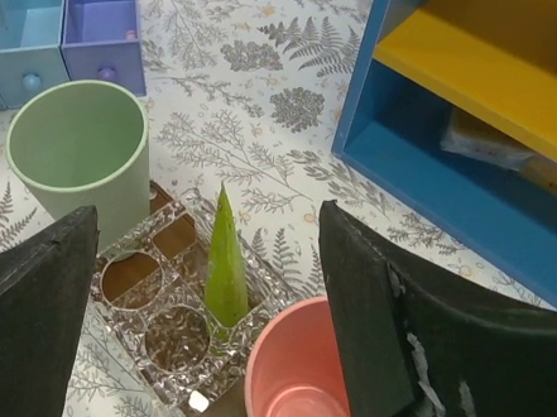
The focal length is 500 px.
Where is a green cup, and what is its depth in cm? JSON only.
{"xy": [76, 148], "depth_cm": 36.7}
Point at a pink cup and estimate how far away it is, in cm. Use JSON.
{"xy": [297, 410], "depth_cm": 32.4}
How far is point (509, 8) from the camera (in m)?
0.39
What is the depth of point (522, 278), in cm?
39.7
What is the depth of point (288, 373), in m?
0.31
